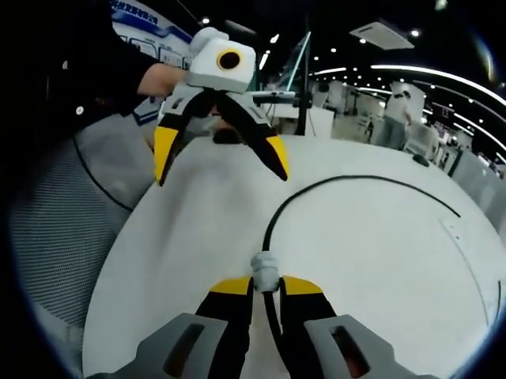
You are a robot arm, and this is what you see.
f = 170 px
how wide the gland is?
About 0.018 meters
For this image, determine the depth of the gland.
About 0.109 meters
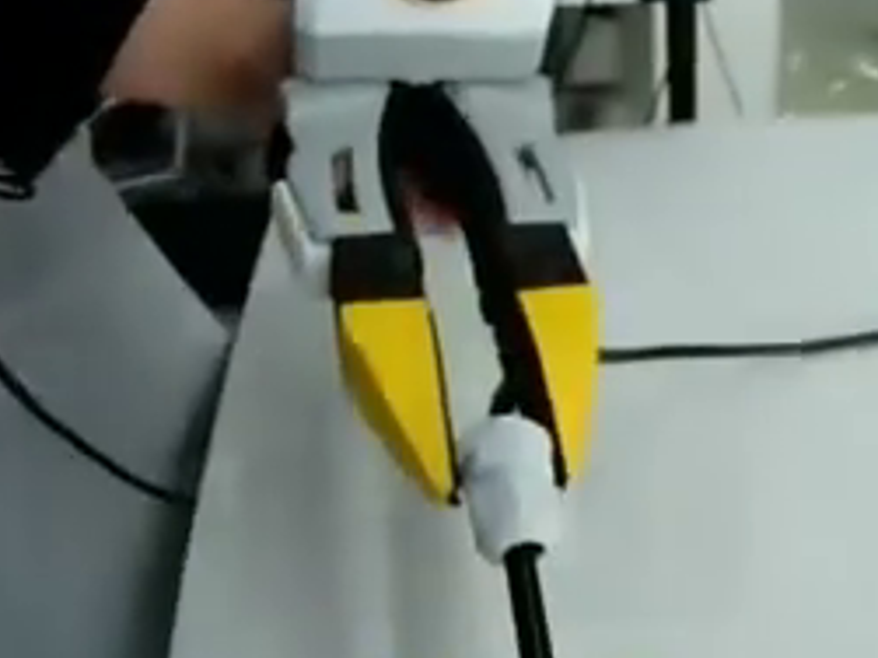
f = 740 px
For this image, determine the depth of the gland.
About 0.160 meters
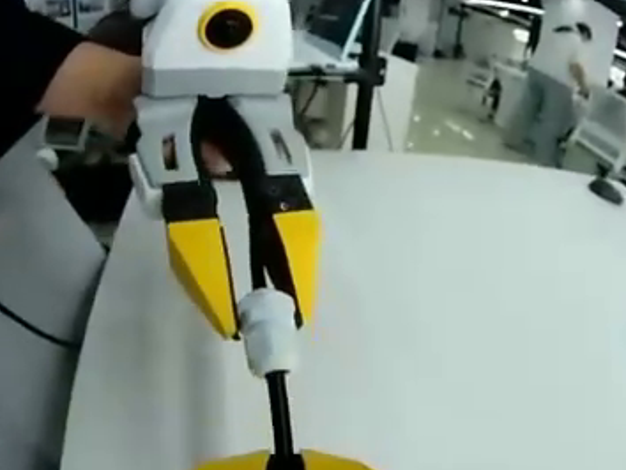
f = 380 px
For this image, determine the depth of the gland.
About 0.127 meters
